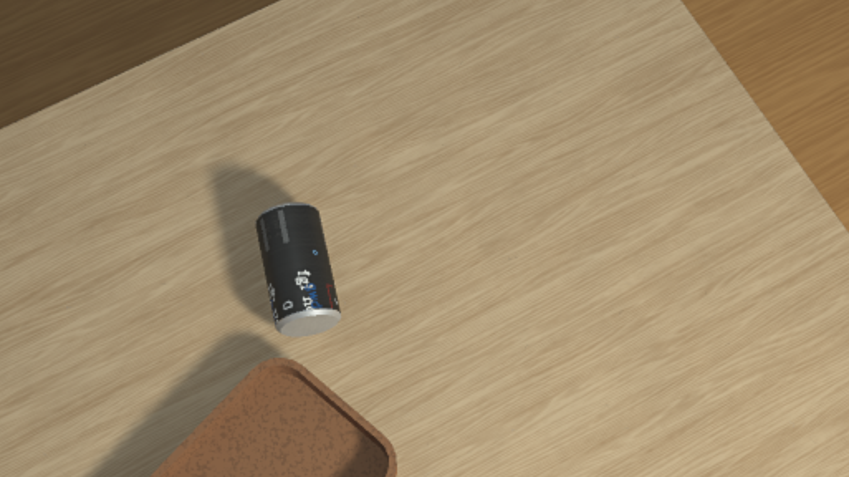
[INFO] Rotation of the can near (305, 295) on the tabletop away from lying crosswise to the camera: 77 degrees
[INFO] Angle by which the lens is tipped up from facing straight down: 23 degrees
